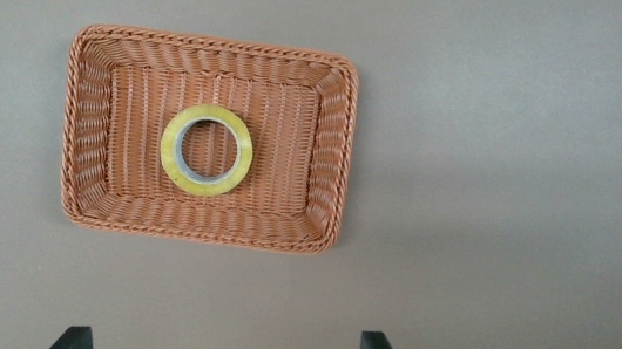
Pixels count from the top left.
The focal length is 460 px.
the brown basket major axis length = 34 cm
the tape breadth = 11 cm
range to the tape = 56 cm
